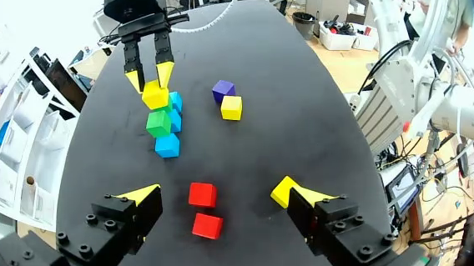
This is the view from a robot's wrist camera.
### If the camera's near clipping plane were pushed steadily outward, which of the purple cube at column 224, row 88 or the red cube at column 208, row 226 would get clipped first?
The red cube

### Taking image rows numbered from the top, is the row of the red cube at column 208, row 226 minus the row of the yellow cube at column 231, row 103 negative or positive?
Positive

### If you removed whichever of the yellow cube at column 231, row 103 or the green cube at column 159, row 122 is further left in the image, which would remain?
The yellow cube

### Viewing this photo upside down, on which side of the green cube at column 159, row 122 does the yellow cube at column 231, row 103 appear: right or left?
Left

